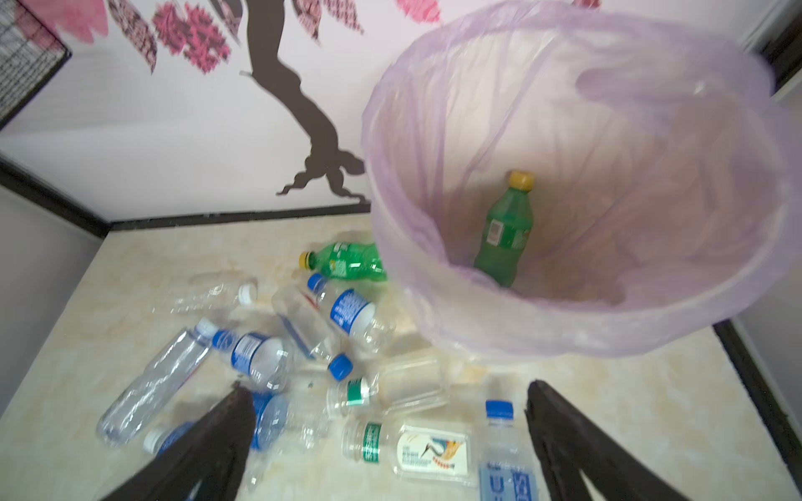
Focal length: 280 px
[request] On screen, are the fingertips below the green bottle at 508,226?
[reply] Yes.
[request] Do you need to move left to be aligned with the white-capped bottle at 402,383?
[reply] No.
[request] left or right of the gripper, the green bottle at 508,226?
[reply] Right.
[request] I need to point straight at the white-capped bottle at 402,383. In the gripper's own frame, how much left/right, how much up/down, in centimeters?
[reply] 2.2 centimeters to the right, 26.8 centimeters down.
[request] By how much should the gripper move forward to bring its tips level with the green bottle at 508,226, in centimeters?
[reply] 27.8 centimeters.
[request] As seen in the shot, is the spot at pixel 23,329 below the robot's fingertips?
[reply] No.
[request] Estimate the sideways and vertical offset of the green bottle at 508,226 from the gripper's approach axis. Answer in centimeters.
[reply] 16.3 centimeters to the right, 6.9 centimeters down.
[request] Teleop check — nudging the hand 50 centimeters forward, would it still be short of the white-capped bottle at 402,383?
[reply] No.
